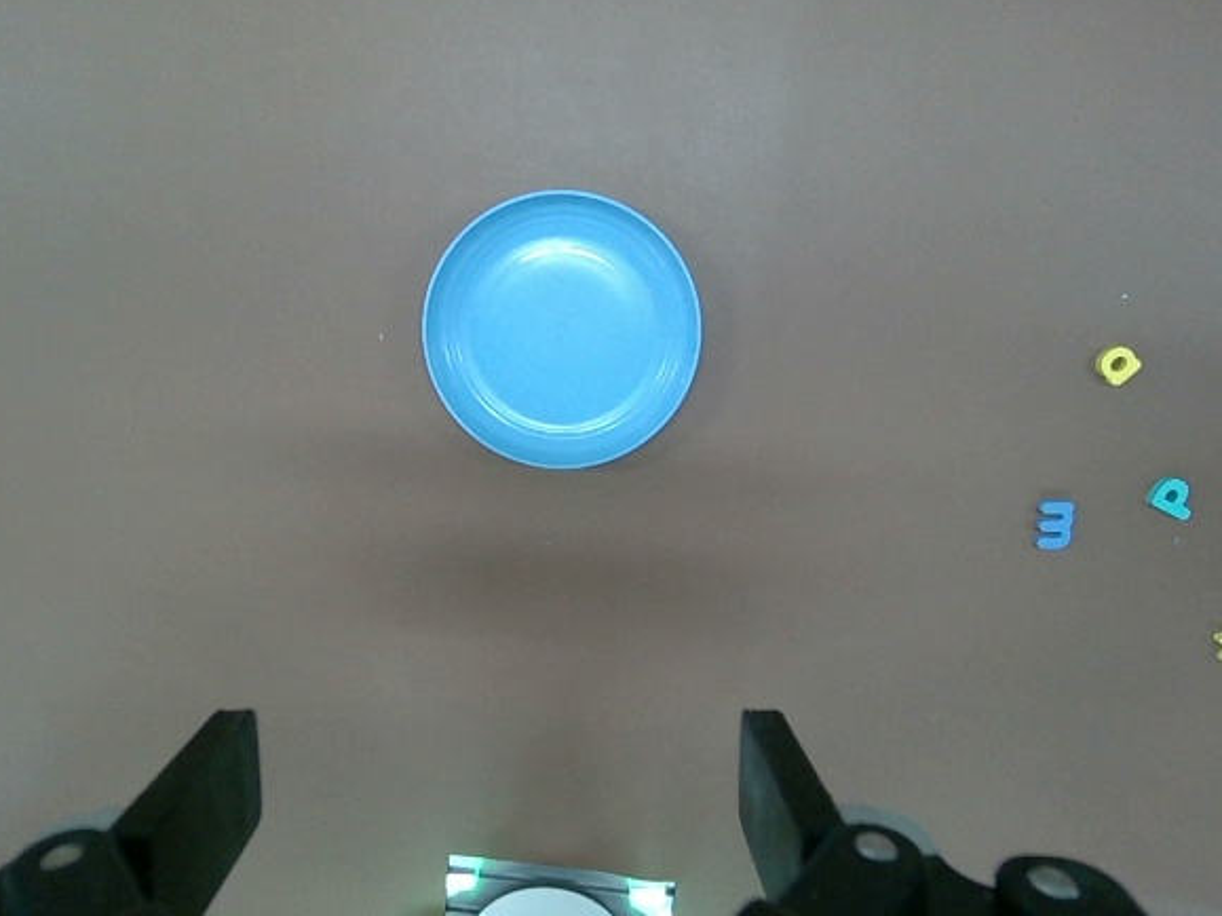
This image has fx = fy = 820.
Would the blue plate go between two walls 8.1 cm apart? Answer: No.
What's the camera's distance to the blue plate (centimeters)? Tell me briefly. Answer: Somewhere near 59.3 cm.
